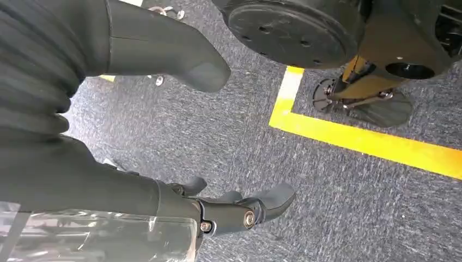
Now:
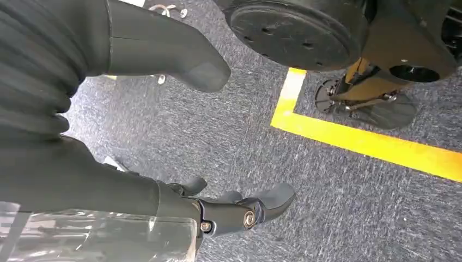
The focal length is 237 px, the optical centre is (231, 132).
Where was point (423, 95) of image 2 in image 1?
[419, 93]
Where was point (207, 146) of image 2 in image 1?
[206, 146]
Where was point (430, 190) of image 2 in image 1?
[428, 187]
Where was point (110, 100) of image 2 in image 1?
[108, 102]
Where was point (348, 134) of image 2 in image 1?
[346, 132]
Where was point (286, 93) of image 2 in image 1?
[284, 92]
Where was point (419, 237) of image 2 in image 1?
[418, 234]
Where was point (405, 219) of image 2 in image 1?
[403, 216]
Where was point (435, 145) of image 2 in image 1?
[432, 142]
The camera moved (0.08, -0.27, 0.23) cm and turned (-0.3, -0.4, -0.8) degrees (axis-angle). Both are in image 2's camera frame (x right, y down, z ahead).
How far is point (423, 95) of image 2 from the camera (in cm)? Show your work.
Same point in image 1: (419, 93)
Lens distortion: small
Corrected for the turn = (419, 93) rotated by (0.3, 0.4, 0.8) degrees = (422, 94)
Shift in x = 422 − 423 = -1 px, too small to triangulate
Depth by eye ≈ 56.2 cm
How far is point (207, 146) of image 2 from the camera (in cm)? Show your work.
Same point in image 1: (206, 146)
Lens distortion: small
Corrected for the turn = (206, 146) rotated by (0.3, 0.4, 0.8) degrees = (207, 144)
Shift in y = 144 − 146 = -2 px, too small to triangulate
Depth by eye ≈ 93.0 cm
